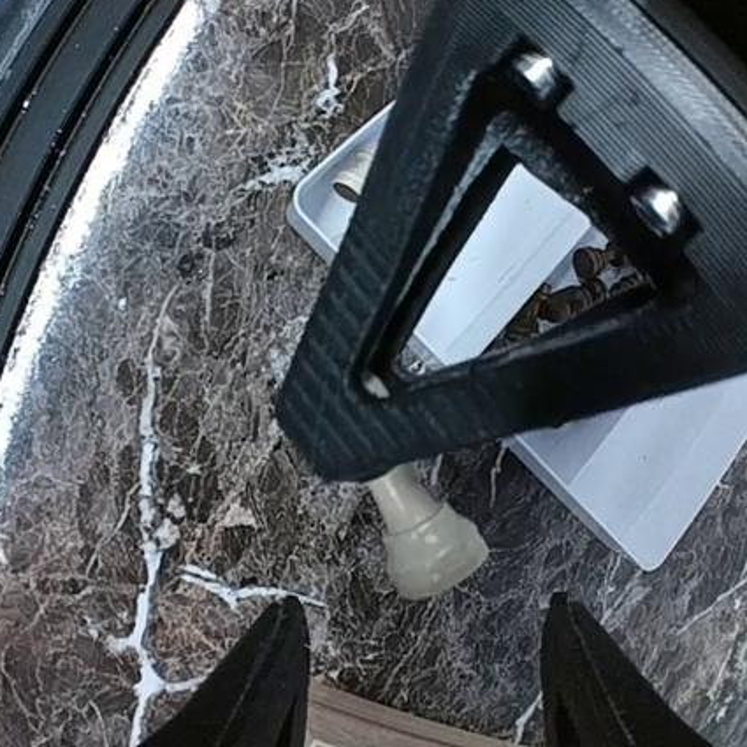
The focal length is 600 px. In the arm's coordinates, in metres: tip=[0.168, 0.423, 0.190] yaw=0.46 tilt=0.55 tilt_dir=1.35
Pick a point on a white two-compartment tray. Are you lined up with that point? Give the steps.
White two-compartment tray: pixel (637, 470)
Going straight down, the gripper lands at: (280, 435)
Error right in the picture ≈ 0.196 m
Error up in the picture ≈ -0.036 m
Picture right, in the arm's axes = (cos(yaw), sin(yaw)) = (cos(0.46), sin(0.46)) = (0.896, 0.444)
Picture up, in the arm's axes = (-sin(yaw), cos(yaw)) = (-0.444, 0.896)
Move = error right × picture right + error up × picture up = 0.196 × (0.896, 0.444) + (-0.036) × (-0.444, 0.896) = (0.192, 0.055) m
Goal = tip + move = (0.168, 0.423) + (0.192, 0.055) = (0.360, 0.478) m
Length of the move = √(0.192² + 0.055²) = 0.200 m
Lined up (within 0.02 m)? 0.200 ≥ 0.02, so no
